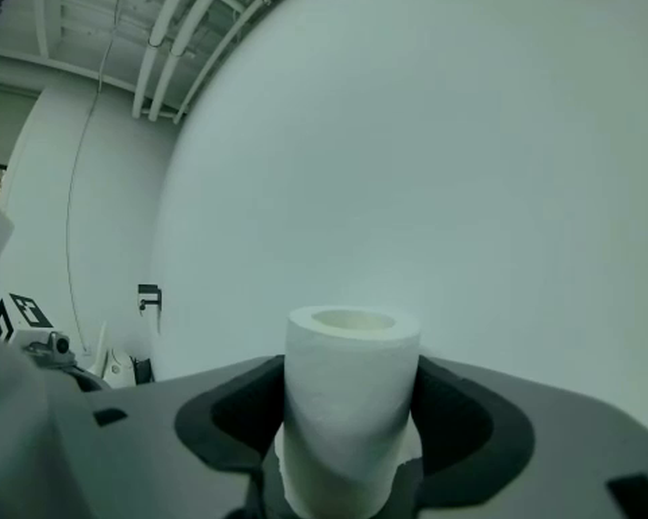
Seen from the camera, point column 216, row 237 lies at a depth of 35.4 cm.
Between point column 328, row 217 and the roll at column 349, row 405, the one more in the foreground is the roll at column 349, row 405.
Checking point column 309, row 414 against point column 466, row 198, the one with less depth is point column 309, row 414.
